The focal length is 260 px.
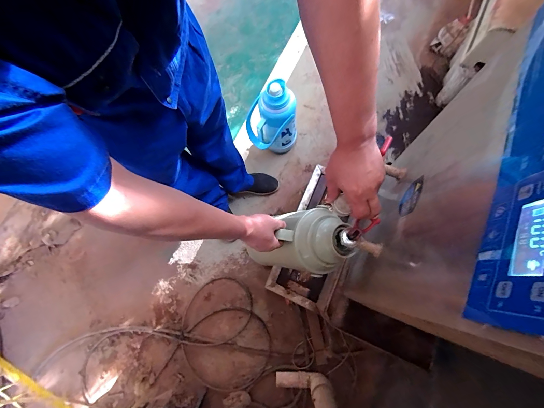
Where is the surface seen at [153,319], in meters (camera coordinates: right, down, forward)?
(-0.509, 0.496, 1.096)

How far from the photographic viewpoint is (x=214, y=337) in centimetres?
106.0

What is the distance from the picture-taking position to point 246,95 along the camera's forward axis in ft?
4.503

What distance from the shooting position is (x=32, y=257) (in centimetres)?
116.6

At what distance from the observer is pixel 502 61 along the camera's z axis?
0.850 m

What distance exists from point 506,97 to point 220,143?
0.988 meters

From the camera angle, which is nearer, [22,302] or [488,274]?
[488,274]

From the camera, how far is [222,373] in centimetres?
102.6

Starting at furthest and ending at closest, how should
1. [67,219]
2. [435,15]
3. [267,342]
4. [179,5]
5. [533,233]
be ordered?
[435,15]
[67,219]
[267,342]
[179,5]
[533,233]

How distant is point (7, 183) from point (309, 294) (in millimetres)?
856

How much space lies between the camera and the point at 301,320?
1.065m

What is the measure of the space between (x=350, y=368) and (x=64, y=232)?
1411mm

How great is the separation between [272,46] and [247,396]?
1.715 metres

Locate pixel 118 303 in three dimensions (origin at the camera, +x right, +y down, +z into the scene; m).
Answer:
(-0.675, 0.438, 1.120)

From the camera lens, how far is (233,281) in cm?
111.5

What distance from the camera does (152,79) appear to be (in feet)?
1.408

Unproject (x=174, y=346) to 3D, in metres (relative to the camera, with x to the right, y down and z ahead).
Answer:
(-0.411, 0.599, 1.073)

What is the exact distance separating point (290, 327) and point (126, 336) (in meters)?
0.693

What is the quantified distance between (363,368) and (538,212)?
1087 mm

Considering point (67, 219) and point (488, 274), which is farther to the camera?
point (67, 219)

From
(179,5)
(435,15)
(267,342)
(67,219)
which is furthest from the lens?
(435,15)

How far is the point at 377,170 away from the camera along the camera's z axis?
40.4 centimetres

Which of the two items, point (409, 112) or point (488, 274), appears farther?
point (409, 112)
